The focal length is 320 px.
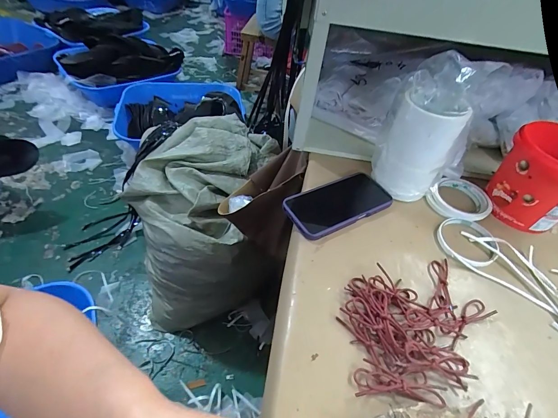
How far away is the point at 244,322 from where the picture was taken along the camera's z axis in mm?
1051

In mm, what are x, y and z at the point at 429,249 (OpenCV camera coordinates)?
(207, 55, 445)

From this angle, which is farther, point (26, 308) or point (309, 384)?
point (309, 384)

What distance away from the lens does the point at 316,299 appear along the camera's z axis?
1.255 feet

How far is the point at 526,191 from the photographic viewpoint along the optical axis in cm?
44.4

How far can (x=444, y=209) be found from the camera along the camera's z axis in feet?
1.607

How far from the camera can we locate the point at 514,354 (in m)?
0.358

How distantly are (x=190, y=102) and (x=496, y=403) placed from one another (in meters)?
1.509

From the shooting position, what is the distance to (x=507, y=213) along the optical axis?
18.74 inches

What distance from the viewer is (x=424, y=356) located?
0.340 meters

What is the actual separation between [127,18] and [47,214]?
92.5cm

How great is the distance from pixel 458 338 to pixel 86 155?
4.715 feet

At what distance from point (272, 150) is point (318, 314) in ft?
2.268

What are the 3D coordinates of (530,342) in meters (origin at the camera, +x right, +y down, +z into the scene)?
(0.285, 0.151, 0.368)

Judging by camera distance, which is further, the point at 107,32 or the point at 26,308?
the point at 107,32

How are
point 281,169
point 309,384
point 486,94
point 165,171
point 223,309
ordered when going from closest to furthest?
point 309,384 < point 486,94 < point 281,169 < point 165,171 < point 223,309

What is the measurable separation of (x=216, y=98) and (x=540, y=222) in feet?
4.346

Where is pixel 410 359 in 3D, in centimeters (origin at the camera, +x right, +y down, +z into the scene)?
(13.4, 15.3, 33.0)

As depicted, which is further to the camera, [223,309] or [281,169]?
[223,309]

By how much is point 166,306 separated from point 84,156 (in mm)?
778

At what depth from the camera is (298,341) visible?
348 mm

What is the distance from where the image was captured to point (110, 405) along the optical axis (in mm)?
171

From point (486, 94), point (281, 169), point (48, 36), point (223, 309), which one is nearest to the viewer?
point (486, 94)
